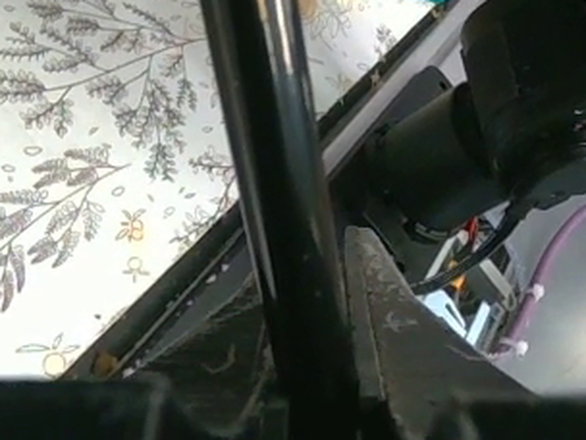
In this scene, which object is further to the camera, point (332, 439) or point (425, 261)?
point (425, 261)

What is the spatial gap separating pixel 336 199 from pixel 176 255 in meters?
0.10

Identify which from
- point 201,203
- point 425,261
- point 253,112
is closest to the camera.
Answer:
point 253,112

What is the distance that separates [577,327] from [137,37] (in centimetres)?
31.4

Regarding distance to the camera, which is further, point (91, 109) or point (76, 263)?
point (91, 109)

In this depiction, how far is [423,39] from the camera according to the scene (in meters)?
0.53

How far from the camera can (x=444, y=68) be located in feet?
1.74

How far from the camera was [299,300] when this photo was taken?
75 millimetres

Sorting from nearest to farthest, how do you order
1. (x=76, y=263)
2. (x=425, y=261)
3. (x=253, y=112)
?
(x=253, y=112), (x=76, y=263), (x=425, y=261)

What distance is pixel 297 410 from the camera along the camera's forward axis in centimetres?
7.9

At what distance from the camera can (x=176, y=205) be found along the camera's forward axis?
352mm

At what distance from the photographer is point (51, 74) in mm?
336

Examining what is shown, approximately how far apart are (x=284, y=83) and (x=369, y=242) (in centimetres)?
7.3

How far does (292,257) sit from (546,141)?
0.962ft

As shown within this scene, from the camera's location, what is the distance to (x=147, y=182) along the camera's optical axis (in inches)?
13.66

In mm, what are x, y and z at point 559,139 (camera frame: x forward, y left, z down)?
(341, -112, -34)

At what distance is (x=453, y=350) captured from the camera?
0.09 meters

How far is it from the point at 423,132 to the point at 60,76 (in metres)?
0.17

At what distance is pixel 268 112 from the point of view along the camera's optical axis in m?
0.07

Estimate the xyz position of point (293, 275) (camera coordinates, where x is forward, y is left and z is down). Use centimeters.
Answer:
(7.4, 0.0, 0.5)

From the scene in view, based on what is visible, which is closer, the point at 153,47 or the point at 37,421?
the point at 37,421

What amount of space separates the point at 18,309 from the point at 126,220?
58 millimetres

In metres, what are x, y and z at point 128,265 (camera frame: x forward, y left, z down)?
(0.326, 0.063, 0.017)
